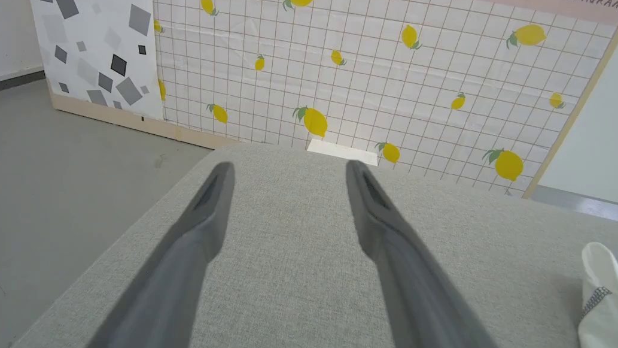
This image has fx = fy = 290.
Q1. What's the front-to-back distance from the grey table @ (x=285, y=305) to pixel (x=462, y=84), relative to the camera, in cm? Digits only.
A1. 59.2

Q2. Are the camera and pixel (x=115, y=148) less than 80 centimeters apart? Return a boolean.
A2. False

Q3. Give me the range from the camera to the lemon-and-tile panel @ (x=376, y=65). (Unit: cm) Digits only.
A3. 84.6

